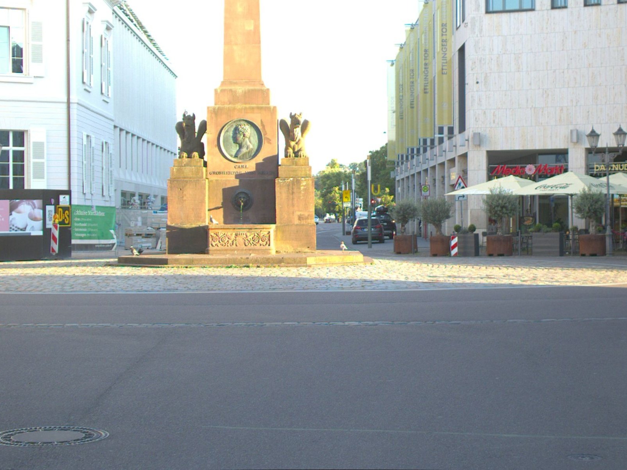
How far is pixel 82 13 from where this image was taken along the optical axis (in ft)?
194

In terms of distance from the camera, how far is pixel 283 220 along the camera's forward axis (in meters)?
33.1

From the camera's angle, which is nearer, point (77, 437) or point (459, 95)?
point (77, 437)

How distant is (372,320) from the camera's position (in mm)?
18258

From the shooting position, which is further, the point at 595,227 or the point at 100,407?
the point at 595,227

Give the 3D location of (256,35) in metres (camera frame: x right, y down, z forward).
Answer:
(-1.42, -4.94, 33.44)

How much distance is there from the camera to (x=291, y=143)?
110 ft

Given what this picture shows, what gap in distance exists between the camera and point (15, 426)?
30.2 feet

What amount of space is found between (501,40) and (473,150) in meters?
5.77

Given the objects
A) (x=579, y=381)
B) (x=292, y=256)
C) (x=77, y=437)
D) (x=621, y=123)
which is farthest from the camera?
(x=621, y=123)

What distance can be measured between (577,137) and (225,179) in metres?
28.1

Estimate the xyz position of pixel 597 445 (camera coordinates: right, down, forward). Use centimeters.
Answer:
(183, 135, 863)

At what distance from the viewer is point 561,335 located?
16155 millimetres

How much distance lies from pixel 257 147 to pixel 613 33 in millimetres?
28242

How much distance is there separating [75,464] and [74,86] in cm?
5273

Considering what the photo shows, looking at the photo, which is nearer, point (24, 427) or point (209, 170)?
point (24, 427)

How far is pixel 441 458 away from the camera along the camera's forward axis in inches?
325

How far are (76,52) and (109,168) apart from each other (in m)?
7.31

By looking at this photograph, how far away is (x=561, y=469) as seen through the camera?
7.88 m

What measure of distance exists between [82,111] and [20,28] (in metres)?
4.42

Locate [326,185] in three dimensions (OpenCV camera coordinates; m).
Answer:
(0.32, -1.18, 32.57)

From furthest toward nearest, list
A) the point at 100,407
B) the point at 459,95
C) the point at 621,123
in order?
1. the point at 459,95
2. the point at 621,123
3. the point at 100,407

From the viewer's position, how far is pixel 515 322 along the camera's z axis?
18108mm
